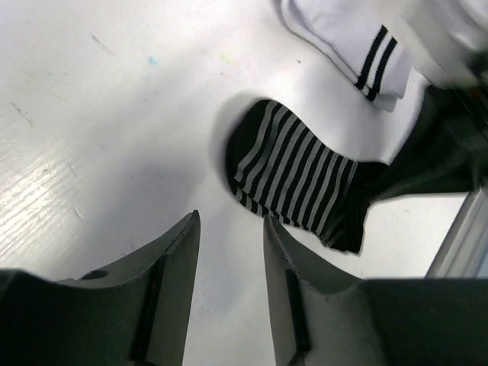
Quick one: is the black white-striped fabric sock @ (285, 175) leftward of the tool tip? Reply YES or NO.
NO

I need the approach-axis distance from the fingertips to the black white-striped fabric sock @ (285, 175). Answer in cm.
8.6

